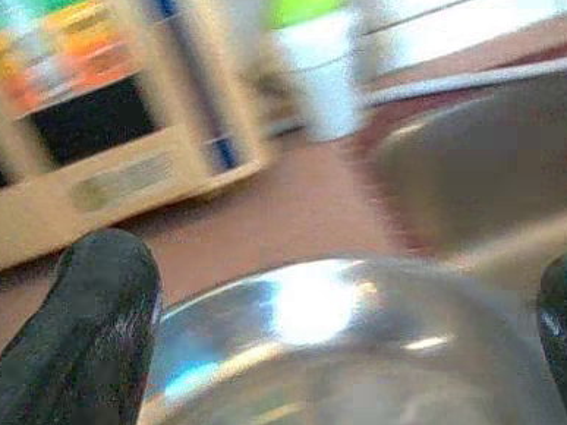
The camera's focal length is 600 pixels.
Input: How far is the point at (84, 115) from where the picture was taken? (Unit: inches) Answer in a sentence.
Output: I'd say 12.6 inches.
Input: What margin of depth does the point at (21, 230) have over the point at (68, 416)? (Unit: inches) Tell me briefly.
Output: by 10.9 inches
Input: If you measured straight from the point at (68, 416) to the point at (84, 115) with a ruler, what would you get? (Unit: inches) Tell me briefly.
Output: Best guess: 11.0 inches.
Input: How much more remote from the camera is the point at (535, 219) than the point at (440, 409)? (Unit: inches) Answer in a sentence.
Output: The gap is 10.9 inches.
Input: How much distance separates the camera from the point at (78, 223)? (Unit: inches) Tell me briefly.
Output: About 13.6 inches.
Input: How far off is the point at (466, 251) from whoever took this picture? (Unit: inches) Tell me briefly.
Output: Around 17.4 inches.
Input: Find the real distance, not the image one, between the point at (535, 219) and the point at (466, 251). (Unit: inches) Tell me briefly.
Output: Roughly 2.7 inches in a straight line.
